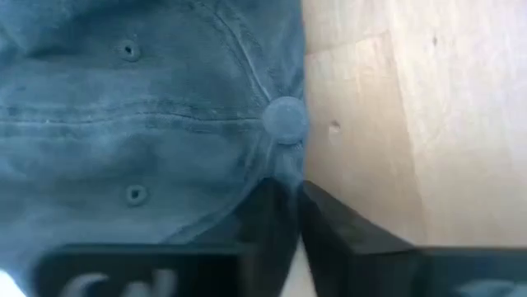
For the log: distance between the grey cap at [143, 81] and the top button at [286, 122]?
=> About 6 cm.
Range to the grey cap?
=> The depth is 10 cm.
